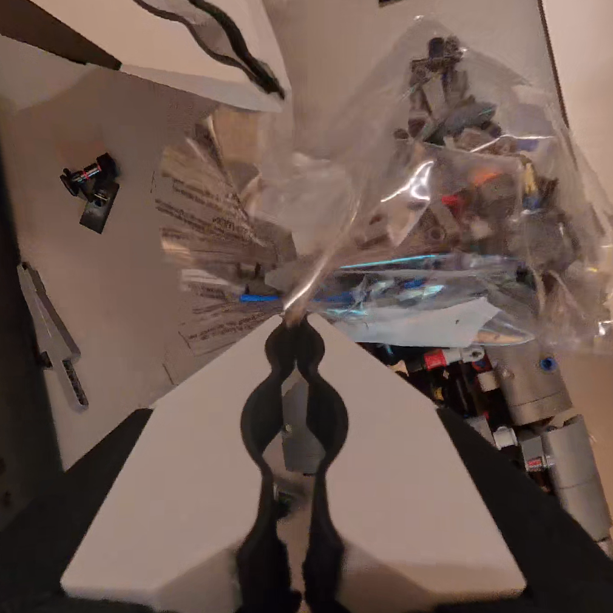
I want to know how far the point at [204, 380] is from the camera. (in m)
0.100 m

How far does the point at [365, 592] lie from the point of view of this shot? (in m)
0.066 m

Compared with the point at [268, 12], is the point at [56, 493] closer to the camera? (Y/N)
Y

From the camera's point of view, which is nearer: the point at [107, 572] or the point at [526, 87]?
the point at [107, 572]

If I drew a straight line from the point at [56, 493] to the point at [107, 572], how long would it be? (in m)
0.018 m

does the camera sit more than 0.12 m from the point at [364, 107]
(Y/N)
Y

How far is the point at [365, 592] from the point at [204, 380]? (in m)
0.052 m

